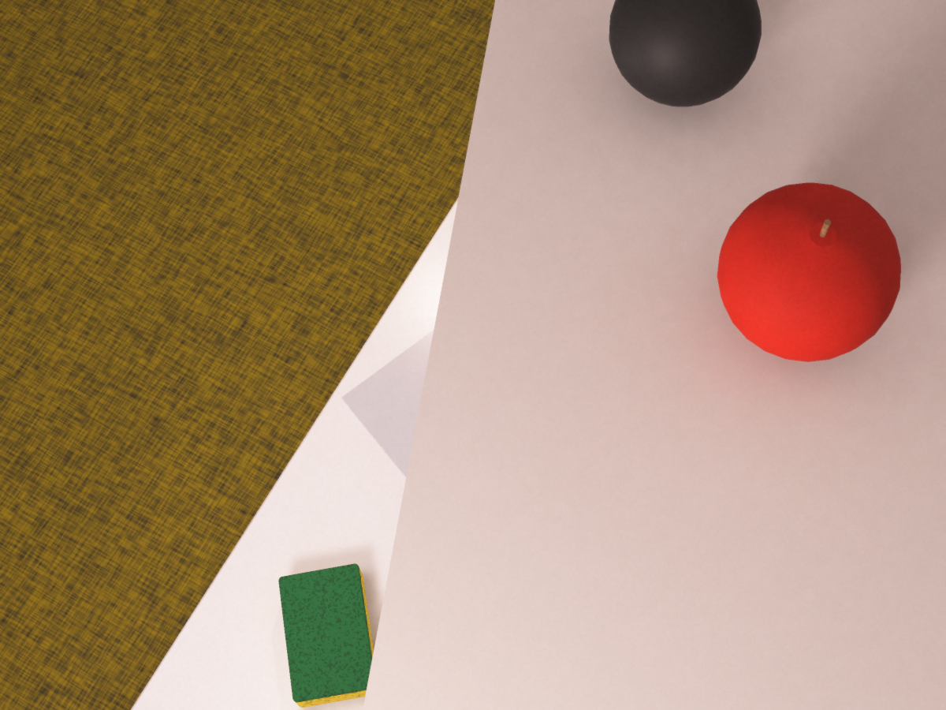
(1) How much greater is the camera distance to pixel (x=255, y=500) than to the sponge at (x=326, y=634)? Answer in a sentence.
Solution: I'd say 2.4 feet.
(2) Which is closer to the camera if you compare pixel (x=549, y=616) and pixel (x=280, y=595)? Tell me briefly.
Solution: Pixel (x=549, y=616), by the look of it.
(3) what depth is pixel (x=847, y=496) at
Tell me briefly.
Solution: Roughly 1.9 feet from the viewpoint.
